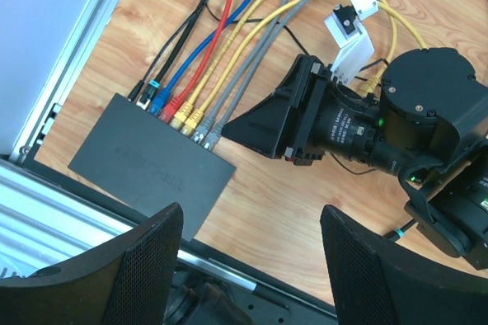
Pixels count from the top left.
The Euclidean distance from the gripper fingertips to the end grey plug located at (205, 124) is 9.4 in.
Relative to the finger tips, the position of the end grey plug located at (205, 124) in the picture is higher.
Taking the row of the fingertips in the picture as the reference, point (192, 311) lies below it.
